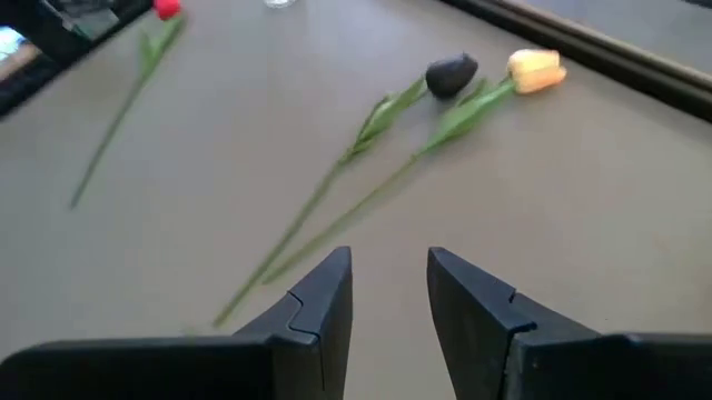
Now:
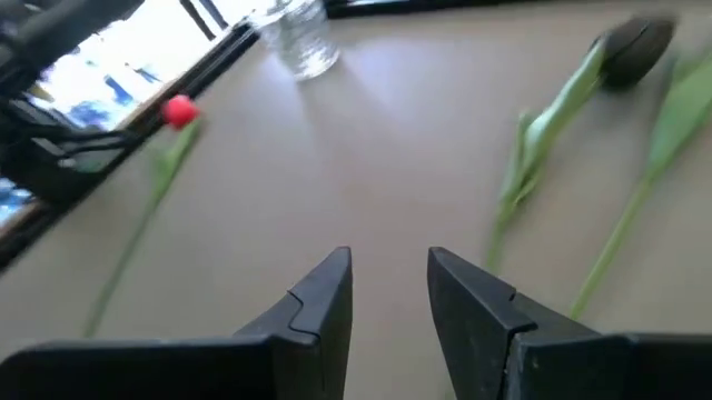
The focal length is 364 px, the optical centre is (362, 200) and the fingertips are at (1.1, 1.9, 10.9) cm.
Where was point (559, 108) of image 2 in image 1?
[396, 101]
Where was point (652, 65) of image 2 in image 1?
[461, 88]
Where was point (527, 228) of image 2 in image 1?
[350, 172]
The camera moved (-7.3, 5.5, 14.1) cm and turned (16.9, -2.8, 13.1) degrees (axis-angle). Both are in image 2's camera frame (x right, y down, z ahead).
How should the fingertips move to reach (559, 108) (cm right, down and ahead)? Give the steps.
Same point in image 1: (396, 101)
Lens distortion: small
Without the rotation = (396, 101) rotated by (-16.9, 2.8, -13.1) degrees = (402, 203)
Parallax in x = 402 - 559 = -157 px
Pixels from centre = 402 - 362 = 40 px
Depth = (focal length * move right - pixels from centre * move ahead) / parallax = (364 * (-7.3) - 40 * 14.1) / (-157) = (-2657.2 - 564) / (-157) = -3221.2 / (-157) = 20.5 cm
Right of the camera: about 11.2 cm
Down from the camera: about -5.3 cm
From the fingertips = (right, down, depth) - fingertips = (11.2, -5.3, 20.5) - (1.1, 1.9, 10.9) = (10.1, -7.2, 9.6) cm
Would the fingertips close on that exact spot? no
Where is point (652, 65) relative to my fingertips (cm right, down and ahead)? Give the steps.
Same point in image 1: (461, 88)
Lens distortion: small
Without the rotation = (461, 88) rotated by (-16.9, 2.8, -13.1) degrees = (459, 177)
Parallax in x = 459 - 652 = -193 px
Pixels from centre = 459 - 362 = 97 px
Depth = (focal length * move right - pixels from centre * move ahead) / parallax = (364 * (-7.3) - 97 * 14.1) / (-193) = (-2657.2 - 1367.7) / (-193) = -4024.9 / (-193) = 20.9 cm
Right of the camera: about 16.9 cm
Down from the camera: about -7.9 cm
From the fingertips = (right, down, depth) - fingertips = (16.9, -7.9, 20.9) - (1.1, 1.9, 10.9) = (15.8, -9.8, 10.0) cm
Would the fingertips close on that exact spot? no
